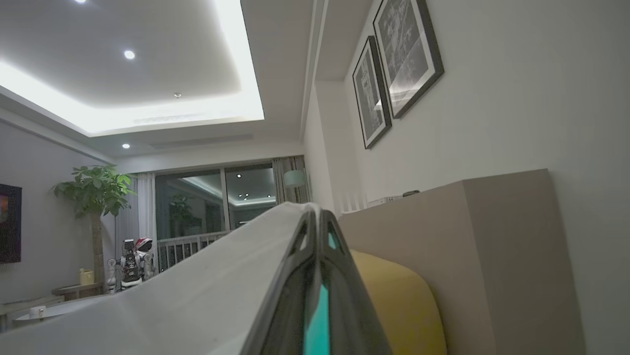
Quick one: depth of the potted plant seen at <93, 189>, in m?
Answer: 2.93
How do the surface at <83, 231> and the surface at <575, 324> compare, which is closer to the camera?
Answer: surface at <575, 324>
How much distance separates the camera from the surface at <183, 44>, in m?
Answer: 2.06
Work out how far the surface at <155, 68> is from the camera's viewpoint. Give it in m.
Answer: 2.31
